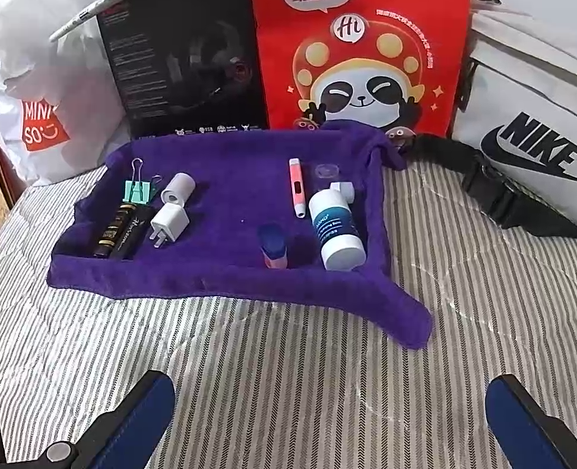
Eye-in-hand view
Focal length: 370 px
> What's the z-distance of the spot at (81,219) from the camera?
37.0 centimeters
> What depth would a depth sensor at the camera report for the spot at (463,425)?
21.2 centimeters
> hey which is further back, the spot at (224,325) or the spot at (277,440)
the spot at (224,325)
> How far would I have to move to get from the spot at (471,283) to the spot at (55,249) in a straight line?
41.7 centimeters
> How much is the distance from the spot at (463,425) to the spot at (199,13)?
48.4 centimeters
